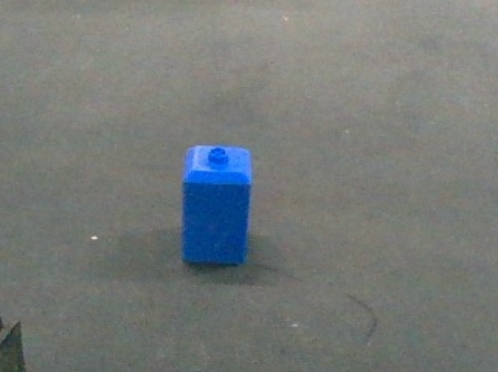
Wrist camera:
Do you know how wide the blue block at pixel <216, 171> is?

approximately 44 millimeters

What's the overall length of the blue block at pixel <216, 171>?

approximately 82 millimeters

